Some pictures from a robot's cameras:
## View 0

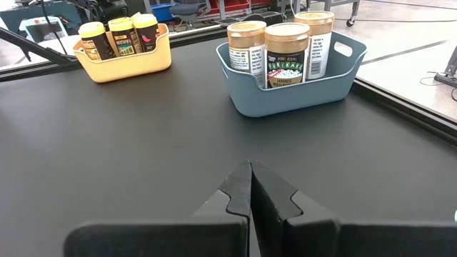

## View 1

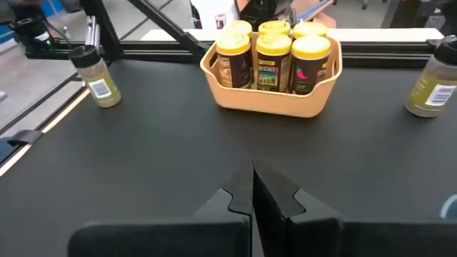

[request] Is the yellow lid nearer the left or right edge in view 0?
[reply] left
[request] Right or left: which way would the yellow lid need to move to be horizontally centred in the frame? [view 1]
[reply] left
